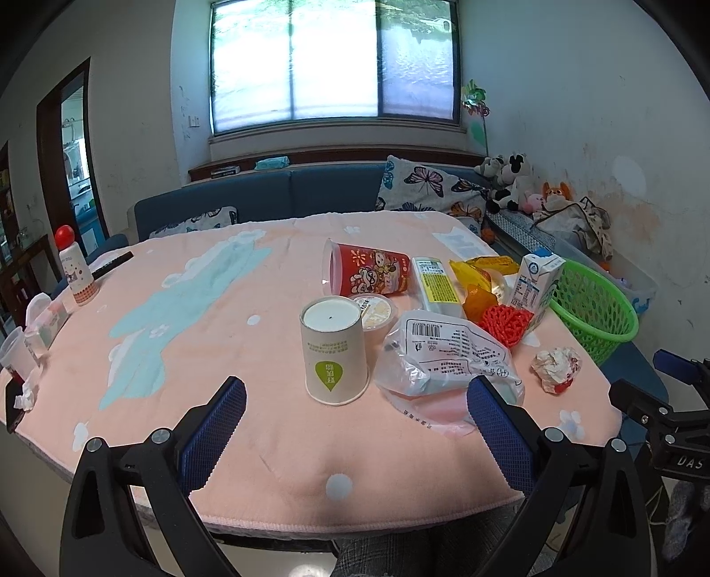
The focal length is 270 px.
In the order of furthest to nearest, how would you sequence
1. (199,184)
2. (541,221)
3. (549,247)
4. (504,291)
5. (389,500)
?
(199,184)
(541,221)
(549,247)
(504,291)
(389,500)

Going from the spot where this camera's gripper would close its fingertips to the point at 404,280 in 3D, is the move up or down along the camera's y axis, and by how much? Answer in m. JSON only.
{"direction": "up", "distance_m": 0.064}

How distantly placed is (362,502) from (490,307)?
0.229 meters

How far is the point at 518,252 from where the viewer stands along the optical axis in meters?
1.151

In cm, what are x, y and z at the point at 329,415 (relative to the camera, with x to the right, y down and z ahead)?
(-2.3, 10.5, 23.9)

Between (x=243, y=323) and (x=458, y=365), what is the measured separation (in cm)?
27.6

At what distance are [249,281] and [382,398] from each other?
1.004 feet

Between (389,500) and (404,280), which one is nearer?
(389,500)

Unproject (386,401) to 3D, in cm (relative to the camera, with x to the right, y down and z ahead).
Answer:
(3.1, 9.5, 25.0)

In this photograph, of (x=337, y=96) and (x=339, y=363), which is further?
(x=337, y=96)

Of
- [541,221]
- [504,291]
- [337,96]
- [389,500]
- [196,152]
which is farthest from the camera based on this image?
[337,96]

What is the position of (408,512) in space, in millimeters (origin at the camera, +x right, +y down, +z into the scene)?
(42, 161, 161)

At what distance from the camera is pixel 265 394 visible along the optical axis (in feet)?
0.844

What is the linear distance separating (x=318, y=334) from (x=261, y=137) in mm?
2078

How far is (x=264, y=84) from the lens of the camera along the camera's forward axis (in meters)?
1.541

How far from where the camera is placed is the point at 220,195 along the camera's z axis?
4.220ft

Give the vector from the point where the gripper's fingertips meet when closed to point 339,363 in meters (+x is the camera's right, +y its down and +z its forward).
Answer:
(-0.012, 0.017, 0.096)

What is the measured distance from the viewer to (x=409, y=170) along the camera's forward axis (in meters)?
1.252

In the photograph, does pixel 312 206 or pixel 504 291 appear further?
pixel 312 206

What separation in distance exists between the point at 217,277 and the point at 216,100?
2.092 metres

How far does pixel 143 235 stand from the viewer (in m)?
1.293

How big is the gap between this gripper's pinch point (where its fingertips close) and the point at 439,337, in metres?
0.113

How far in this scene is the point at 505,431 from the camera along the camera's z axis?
0.240ft

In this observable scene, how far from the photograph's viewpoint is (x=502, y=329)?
0.245m

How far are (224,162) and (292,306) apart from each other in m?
1.587

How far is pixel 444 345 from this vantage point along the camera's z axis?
0.704 feet

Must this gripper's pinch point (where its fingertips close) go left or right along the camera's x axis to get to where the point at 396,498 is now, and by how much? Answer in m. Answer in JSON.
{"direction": "right", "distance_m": 0.034}
